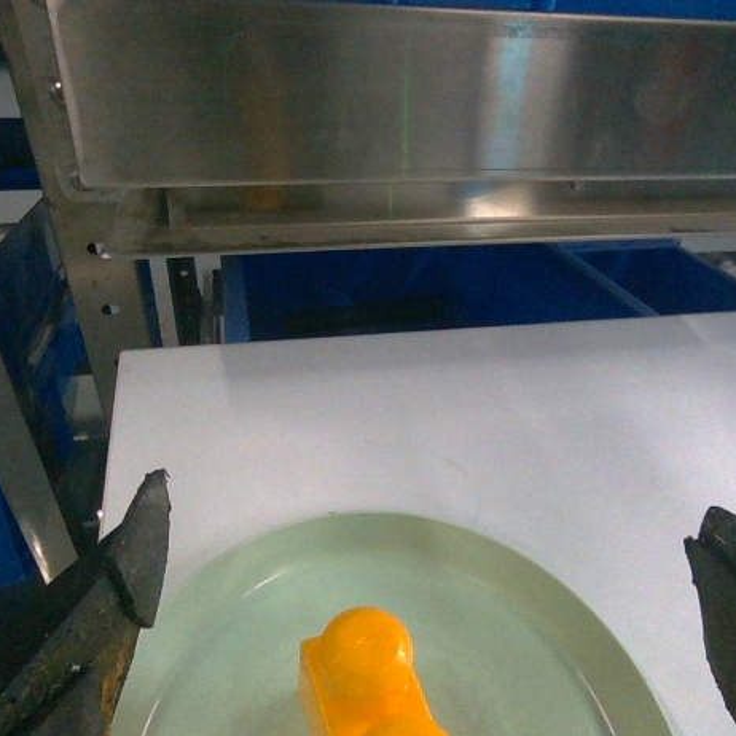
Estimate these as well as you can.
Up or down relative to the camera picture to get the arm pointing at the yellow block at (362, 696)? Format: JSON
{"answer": "down"}
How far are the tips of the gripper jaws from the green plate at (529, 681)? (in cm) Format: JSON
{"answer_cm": 16.2}
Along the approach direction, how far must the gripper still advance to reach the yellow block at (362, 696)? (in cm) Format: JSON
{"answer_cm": 3.2}
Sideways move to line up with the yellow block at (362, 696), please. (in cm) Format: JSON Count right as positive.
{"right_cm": -0.9}
